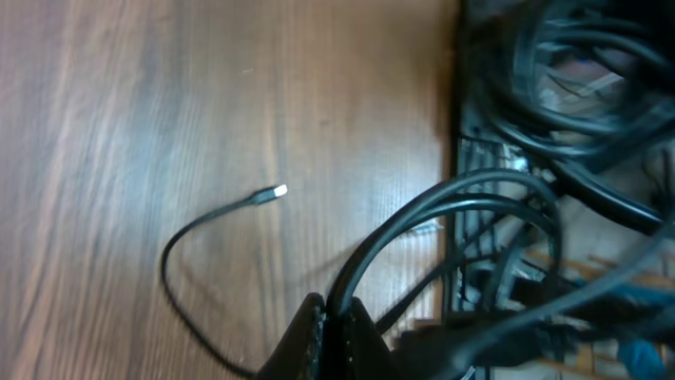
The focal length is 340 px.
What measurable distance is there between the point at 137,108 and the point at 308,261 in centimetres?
19.9

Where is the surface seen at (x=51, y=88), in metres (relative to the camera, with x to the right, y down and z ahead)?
(-0.224, -0.080, 0.265)

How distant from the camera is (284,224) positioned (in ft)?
1.055

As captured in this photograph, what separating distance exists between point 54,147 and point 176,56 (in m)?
0.120

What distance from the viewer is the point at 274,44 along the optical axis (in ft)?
1.073

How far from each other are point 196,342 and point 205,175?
143 mm

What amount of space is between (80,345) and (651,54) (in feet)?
1.226

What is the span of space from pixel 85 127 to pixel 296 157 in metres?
0.173

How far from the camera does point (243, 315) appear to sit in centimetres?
30.5

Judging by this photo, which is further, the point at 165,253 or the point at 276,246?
the point at 276,246

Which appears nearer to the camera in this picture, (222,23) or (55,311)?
(55,311)

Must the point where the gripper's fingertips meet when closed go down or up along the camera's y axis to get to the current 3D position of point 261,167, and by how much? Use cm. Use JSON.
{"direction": "up", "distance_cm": 5.5}

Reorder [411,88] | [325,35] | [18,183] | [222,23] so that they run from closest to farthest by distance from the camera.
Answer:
[18,183]
[222,23]
[325,35]
[411,88]

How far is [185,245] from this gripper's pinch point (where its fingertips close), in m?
0.236

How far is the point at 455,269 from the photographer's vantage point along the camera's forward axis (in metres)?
0.366

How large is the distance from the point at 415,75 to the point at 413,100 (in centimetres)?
2.9

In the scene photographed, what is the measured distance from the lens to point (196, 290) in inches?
11.52

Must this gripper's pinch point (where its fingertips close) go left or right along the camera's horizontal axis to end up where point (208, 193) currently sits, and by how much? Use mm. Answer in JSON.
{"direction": "left", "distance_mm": 113}

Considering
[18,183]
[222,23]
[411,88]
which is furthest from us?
[411,88]

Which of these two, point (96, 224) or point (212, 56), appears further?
point (212, 56)

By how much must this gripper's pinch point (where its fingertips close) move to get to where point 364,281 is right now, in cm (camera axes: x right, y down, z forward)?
(2.7, 5.8, 25.1)

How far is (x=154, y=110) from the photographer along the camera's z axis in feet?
0.947

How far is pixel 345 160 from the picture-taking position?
0.346 metres

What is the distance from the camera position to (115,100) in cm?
27.9

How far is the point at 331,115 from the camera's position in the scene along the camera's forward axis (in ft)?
1.127

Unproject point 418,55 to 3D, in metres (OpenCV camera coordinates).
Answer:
(0.089, -0.151, 0.382)

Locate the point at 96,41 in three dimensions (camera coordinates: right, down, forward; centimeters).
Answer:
(-19.7, -12.1, 27.7)
